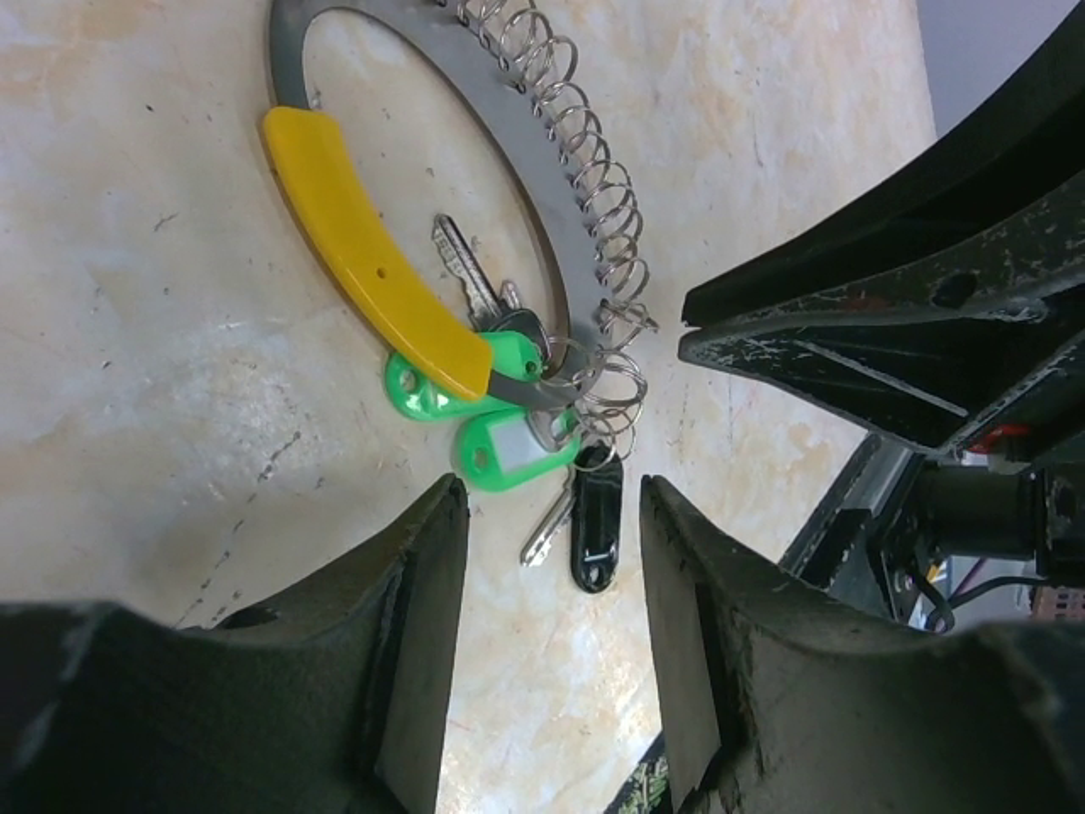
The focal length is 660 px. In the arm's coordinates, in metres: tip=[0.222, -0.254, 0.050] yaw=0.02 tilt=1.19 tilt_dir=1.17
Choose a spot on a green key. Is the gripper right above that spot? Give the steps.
Green key: pixel (502, 453)
Going straight down, the gripper lands at: (448, 495)
Offset right in the image ≈ 0.016 m
Offset up in the image ≈ 0.012 m
Image right, in the arm's axes = (cos(yaw), sin(yaw)) = (cos(0.02), sin(0.02)) = (1.000, 0.020)
Image up, in the arm's axes = (-sin(yaw), cos(yaw)) = (-0.020, 1.000)
Move = offset right × image right + offset up × image up = 0.016 × (1.000, 0.020) + 0.012 × (-0.020, 1.000) = (0.016, 0.012) m
Goal = tip + move = (0.222, -0.254) + (0.016, 0.012) = (0.238, -0.242) m
Distance to move = √(0.016² + 0.012²) = 0.02000 m
Lined up (within 0.02 m)? 0.02000 ≥ 0.02, so no
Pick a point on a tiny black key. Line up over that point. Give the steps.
Tiny black key: pixel (597, 509)
Going straight down, the gripper lands at: (448, 495)
Offset right in the image ≈ 0.059 m
Offset up in the image ≈ -0.004 m
Image right, in the arm's axes = (cos(yaw), sin(yaw)) = (cos(0.02), sin(0.02)) = (1.000, 0.020)
Image up, in the arm's axes = (-sin(yaw), cos(yaw)) = (-0.020, 1.000)
Move = offset right × image right + offset up × image up = 0.059 × (1.000, 0.020) + (-0.004) × (-0.020, 1.000) = (0.059, -0.003) m
Goal = tip + move = (0.222, -0.254) + (0.059, -0.003) = (0.281, -0.257) m
Distance to move = √(0.059² + (-0.003)²) = 0.059 m
Lined up before moving (within 0.02 m)? 0.059 ≥ 0.02, so no
